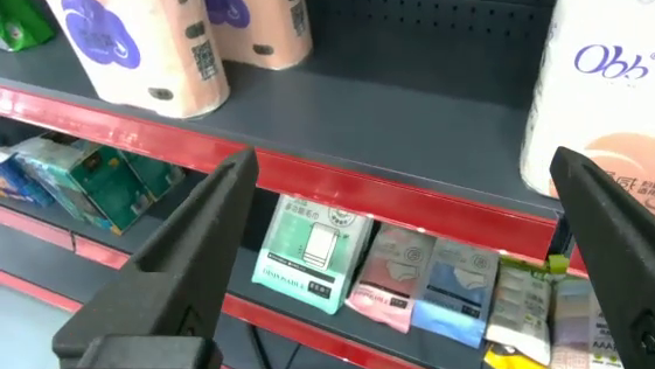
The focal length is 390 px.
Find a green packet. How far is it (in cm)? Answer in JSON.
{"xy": [27, 32], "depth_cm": 55.8}
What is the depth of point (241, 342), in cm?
101.3
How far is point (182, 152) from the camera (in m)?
0.42
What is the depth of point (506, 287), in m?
0.67
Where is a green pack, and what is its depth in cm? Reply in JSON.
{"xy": [318, 234], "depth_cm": 70.4}
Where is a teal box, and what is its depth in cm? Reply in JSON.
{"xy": [82, 169], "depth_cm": 72.4}
